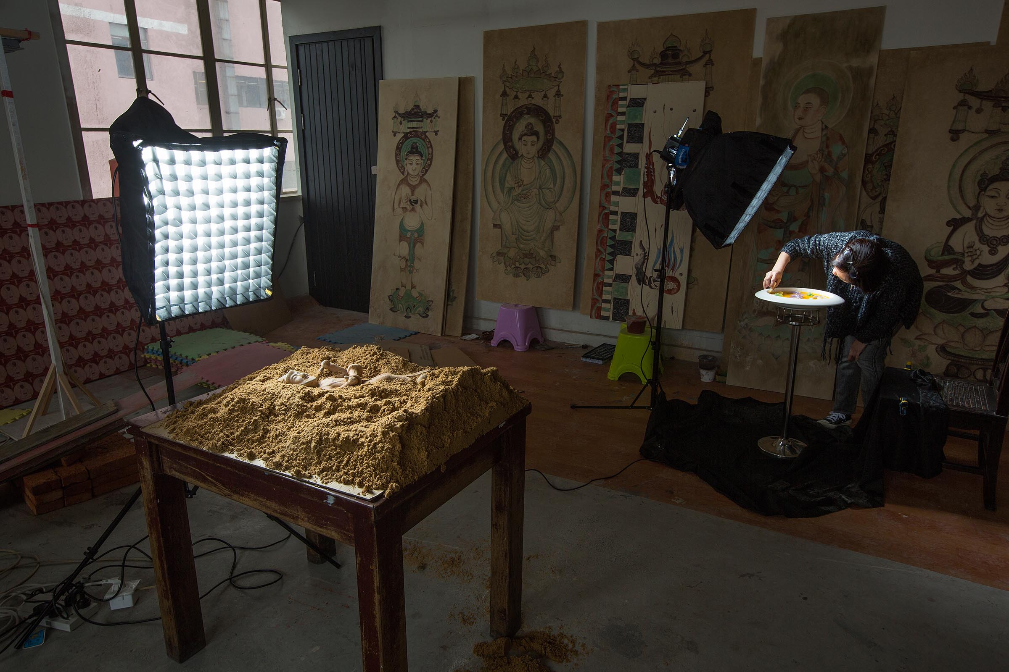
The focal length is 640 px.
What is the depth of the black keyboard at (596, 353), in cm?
493.4
